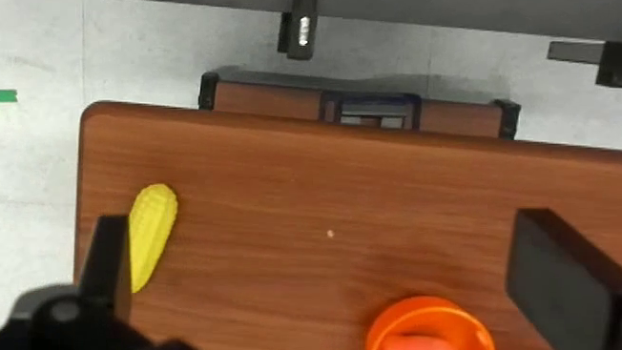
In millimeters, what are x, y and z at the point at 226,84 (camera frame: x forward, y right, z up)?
(1175, -143, 154)

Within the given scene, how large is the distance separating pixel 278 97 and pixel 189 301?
0.68m

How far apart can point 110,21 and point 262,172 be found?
2.678ft

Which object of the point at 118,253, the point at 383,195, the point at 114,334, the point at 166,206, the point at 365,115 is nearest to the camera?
the point at 114,334

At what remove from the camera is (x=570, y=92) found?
131.8 cm

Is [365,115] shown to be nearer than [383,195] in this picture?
No

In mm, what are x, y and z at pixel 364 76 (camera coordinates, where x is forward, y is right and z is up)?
(1283, 93, 177)

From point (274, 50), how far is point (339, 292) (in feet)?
2.57

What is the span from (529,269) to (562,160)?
1.258 feet

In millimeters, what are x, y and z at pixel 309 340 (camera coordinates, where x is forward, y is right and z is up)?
(547, -2, -128)

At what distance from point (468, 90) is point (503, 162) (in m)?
0.81

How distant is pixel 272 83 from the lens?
4.099 ft

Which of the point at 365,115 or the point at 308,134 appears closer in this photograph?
the point at 308,134

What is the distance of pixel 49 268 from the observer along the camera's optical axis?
131.8 centimetres

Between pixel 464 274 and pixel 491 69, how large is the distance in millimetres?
827

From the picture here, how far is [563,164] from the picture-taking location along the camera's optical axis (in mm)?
525

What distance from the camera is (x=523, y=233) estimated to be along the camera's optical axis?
0.17 m

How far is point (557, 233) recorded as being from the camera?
0.15 m

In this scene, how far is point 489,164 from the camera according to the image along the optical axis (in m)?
0.52

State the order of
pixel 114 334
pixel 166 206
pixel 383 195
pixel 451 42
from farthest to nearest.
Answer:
pixel 451 42 → pixel 383 195 → pixel 166 206 → pixel 114 334

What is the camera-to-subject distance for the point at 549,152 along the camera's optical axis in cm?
52.6

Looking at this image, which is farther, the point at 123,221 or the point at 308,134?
the point at 308,134

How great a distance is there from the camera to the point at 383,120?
1.18m
